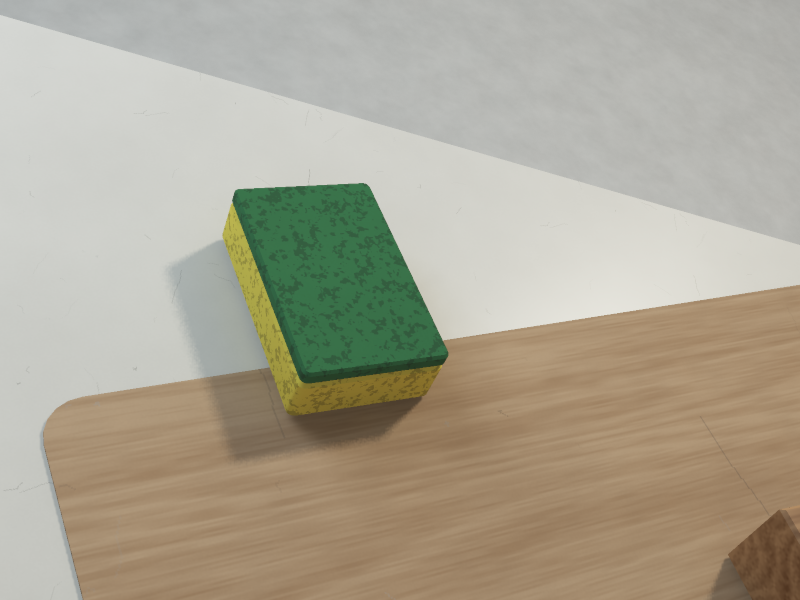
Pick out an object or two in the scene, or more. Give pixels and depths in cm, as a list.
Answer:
- sponge (331, 297): 38.5 cm

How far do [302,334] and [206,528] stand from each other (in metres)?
0.072

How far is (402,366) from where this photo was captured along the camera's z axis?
37.8cm

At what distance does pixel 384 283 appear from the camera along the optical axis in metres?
0.398

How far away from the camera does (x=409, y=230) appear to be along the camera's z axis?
0.461m

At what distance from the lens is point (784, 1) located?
2.316m

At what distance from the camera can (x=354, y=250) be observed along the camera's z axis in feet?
1.324

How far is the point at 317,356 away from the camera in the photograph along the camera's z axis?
0.366 meters

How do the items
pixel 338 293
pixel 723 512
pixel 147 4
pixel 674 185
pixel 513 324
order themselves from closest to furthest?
pixel 338 293 < pixel 723 512 < pixel 513 324 < pixel 147 4 < pixel 674 185

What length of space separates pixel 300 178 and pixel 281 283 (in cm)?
9.2

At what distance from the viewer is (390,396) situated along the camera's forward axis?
1.287 feet

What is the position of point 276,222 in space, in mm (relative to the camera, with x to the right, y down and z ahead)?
(-46, -29, 400)

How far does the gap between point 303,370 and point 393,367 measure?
0.034 m

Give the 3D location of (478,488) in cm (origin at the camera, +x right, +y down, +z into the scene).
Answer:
(2.8, 6.7, 38.5)

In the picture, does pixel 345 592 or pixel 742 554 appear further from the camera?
pixel 742 554

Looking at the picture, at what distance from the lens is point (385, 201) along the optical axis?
0.468m

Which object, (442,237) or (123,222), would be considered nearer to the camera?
(123,222)
